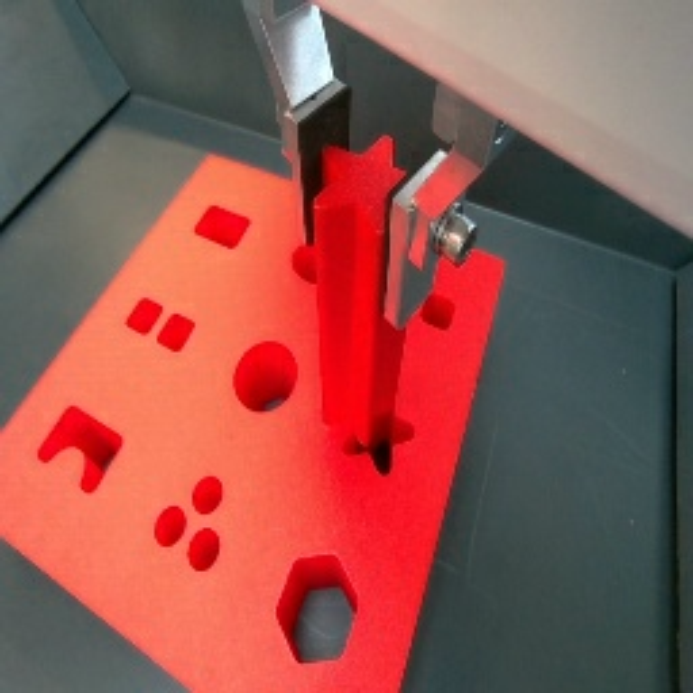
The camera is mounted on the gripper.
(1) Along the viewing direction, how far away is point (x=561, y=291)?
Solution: 315 mm.
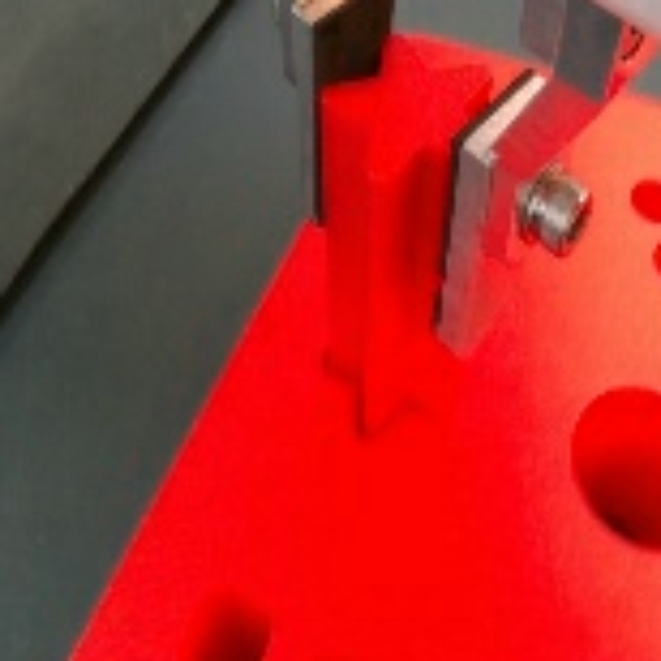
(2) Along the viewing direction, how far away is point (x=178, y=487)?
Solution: 168 mm.
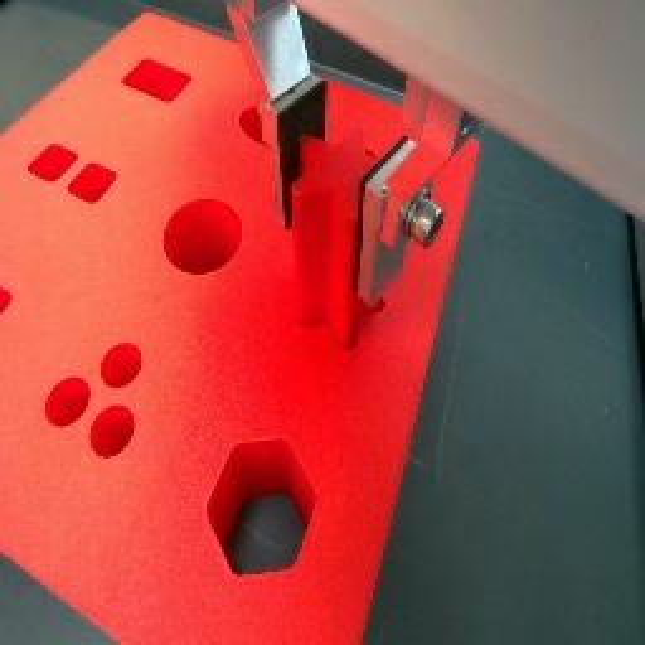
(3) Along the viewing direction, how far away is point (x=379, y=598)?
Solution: 164 mm.
